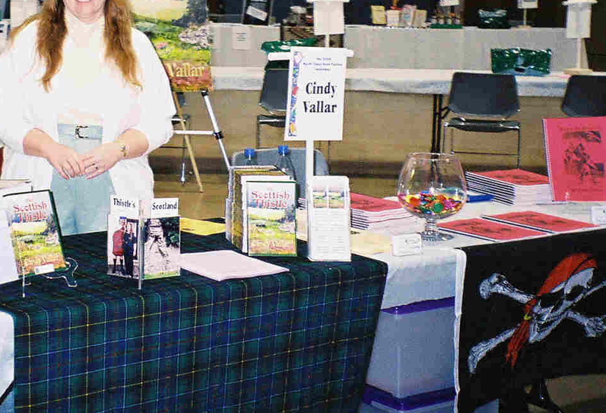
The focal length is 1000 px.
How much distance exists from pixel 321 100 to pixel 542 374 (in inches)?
39.0

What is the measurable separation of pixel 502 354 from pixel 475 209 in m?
0.54

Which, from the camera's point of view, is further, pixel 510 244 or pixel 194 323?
pixel 510 244

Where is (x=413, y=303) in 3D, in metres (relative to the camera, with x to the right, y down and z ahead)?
(0.27, 0.23, 2.44)

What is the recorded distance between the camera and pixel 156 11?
5657 mm

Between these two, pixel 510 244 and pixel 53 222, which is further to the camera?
pixel 510 244

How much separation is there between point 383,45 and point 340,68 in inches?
265

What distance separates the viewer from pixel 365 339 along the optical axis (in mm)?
2304

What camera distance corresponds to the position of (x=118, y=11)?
260 cm

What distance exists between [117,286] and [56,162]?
0.61 metres

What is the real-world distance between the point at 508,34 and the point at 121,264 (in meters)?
7.57

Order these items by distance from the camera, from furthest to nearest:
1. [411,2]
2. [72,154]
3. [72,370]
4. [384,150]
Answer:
[411,2], [384,150], [72,154], [72,370]

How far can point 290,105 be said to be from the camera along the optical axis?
93.1 inches

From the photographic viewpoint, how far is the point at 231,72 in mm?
7615

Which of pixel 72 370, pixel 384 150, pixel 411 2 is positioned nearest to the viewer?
pixel 72 370

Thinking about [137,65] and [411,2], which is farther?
[411,2]

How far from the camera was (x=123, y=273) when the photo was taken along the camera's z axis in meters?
2.09

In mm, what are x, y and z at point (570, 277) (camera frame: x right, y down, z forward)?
(711, 188, 2698)

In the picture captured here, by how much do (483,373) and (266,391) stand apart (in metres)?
0.64

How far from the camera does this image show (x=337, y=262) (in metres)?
2.29

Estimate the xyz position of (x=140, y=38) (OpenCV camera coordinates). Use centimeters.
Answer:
(-44, -45, 268)

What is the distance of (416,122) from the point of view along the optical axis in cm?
1048

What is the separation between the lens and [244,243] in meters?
2.34
